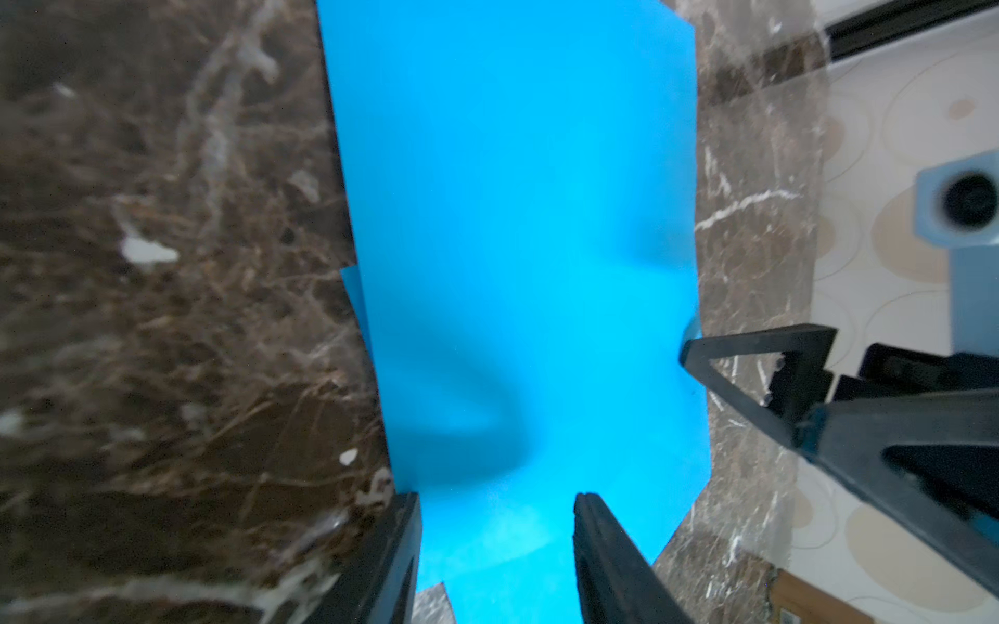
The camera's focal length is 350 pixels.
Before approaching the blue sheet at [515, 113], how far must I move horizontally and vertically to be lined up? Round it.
1 cm to the right, 9 cm up.
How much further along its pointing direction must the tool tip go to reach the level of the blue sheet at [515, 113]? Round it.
Approximately 6 cm.
